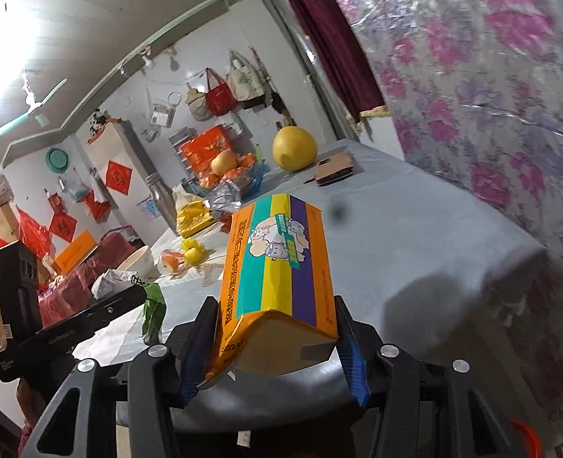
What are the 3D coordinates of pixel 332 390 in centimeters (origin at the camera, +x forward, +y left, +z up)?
(16.9, -4.1, -12.7)

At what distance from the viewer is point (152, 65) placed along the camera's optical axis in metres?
1.810

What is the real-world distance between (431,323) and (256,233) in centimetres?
14.7

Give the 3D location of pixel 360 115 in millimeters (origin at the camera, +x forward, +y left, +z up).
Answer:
(1089, -379, 545)

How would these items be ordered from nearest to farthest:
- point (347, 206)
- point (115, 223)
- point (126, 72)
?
1. point (347, 206)
2. point (126, 72)
3. point (115, 223)

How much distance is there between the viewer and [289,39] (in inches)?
76.54

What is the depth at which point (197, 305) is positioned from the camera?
1.113 feet

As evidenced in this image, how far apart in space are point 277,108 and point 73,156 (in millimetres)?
2642

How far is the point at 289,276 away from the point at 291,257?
0.012 meters

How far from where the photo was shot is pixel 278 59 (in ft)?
6.779

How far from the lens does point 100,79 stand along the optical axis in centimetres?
177.0

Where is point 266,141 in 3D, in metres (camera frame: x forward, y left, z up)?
(2.583, 0.152, 0.921)

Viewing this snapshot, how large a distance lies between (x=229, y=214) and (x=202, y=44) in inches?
102.69

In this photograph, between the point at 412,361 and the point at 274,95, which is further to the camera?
the point at 274,95

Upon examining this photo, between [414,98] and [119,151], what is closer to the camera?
[414,98]

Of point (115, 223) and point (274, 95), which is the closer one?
point (274, 95)

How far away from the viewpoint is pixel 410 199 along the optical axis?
0.308m

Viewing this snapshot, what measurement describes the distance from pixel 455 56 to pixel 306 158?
1.593 ft

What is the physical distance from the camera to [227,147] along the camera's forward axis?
7.396ft

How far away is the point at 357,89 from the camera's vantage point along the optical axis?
38.08 inches

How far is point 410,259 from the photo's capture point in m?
0.216

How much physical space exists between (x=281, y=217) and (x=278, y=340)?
0.060m

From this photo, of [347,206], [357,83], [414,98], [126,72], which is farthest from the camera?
[126,72]
